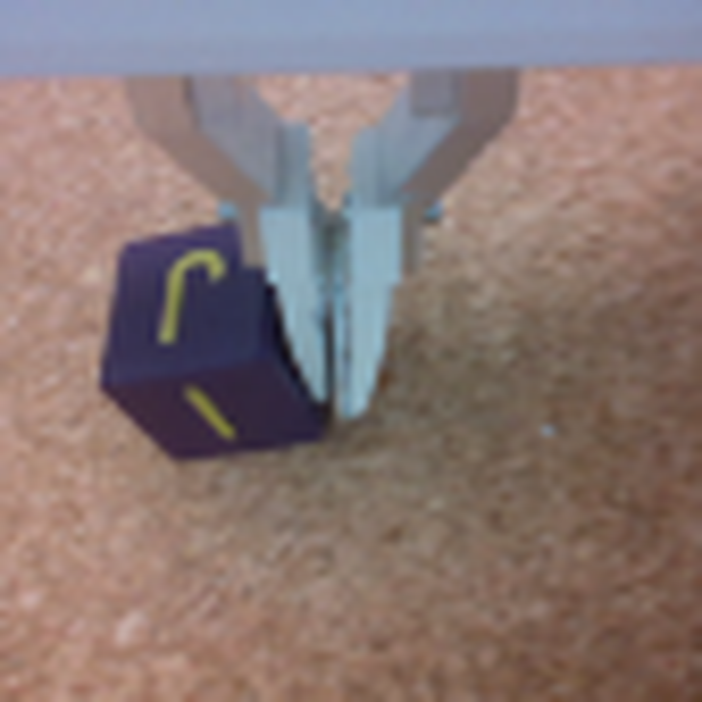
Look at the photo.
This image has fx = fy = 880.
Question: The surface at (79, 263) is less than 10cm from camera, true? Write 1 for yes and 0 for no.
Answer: 0

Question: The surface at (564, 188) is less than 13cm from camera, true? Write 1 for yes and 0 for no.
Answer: 0

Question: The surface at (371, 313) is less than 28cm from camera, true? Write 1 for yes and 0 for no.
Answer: 1

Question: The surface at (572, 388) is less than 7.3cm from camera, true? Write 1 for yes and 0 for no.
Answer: 0

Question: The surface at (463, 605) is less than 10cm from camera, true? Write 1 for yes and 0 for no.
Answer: 0

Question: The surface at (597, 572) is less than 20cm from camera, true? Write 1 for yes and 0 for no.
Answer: 1

